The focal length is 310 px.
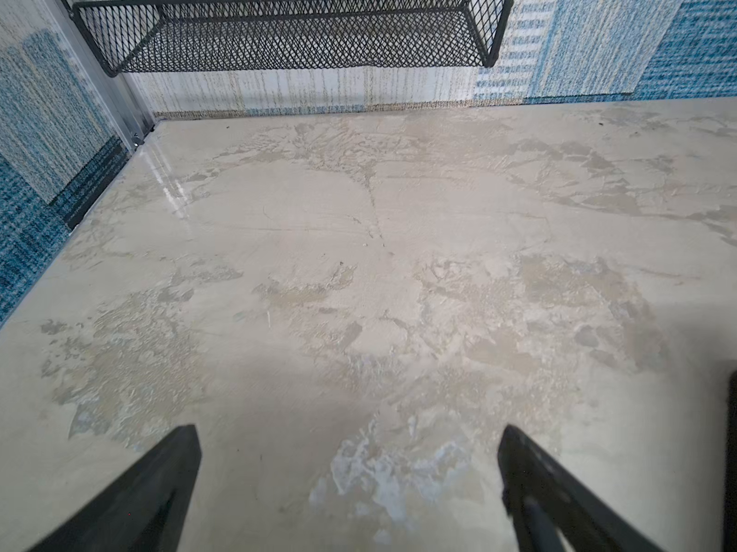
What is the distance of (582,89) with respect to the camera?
0.401m

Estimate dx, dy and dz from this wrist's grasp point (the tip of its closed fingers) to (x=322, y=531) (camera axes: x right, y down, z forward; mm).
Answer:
(-12, 57, 43)

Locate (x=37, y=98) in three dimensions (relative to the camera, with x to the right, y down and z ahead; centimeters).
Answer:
(-32.6, -16.3, 27.3)

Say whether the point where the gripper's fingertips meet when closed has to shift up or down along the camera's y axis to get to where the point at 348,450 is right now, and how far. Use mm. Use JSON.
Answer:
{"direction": "down", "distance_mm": 34}

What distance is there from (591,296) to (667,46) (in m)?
0.360

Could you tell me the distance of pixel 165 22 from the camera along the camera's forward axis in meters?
0.298

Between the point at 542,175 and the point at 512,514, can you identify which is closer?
the point at 512,514

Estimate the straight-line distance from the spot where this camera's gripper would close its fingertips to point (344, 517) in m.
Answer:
0.071

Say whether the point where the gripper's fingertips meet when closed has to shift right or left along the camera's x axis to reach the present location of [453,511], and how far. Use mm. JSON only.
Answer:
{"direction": "right", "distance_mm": 46}

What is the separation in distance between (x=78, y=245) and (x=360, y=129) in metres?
0.284

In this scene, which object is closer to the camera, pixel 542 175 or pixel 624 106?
pixel 542 175

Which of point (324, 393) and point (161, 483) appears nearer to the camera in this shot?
point (161, 483)

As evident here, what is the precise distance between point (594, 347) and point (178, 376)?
0.245 metres

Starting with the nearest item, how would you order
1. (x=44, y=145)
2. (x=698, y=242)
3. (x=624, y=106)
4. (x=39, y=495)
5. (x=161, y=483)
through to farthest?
(x=161, y=483), (x=39, y=495), (x=698, y=242), (x=44, y=145), (x=624, y=106)

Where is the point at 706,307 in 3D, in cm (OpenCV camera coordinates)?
(20.8, 1.8, 21.0)

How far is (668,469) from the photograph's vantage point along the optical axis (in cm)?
15.6

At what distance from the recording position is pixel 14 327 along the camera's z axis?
0.193m

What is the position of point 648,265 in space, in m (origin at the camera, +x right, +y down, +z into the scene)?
(0.191, -0.007, 0.229)

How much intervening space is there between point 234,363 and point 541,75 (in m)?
0.451

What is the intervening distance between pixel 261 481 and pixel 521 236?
22.8 centimetres

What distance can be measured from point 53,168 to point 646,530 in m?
0.508

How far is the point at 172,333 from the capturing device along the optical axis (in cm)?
19.3

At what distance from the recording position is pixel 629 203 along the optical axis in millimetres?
268

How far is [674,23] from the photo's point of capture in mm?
358

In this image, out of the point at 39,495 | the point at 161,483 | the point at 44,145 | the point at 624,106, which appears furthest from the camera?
the point at 624,106

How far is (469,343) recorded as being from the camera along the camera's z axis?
0.630ft

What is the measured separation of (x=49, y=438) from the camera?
155 mm
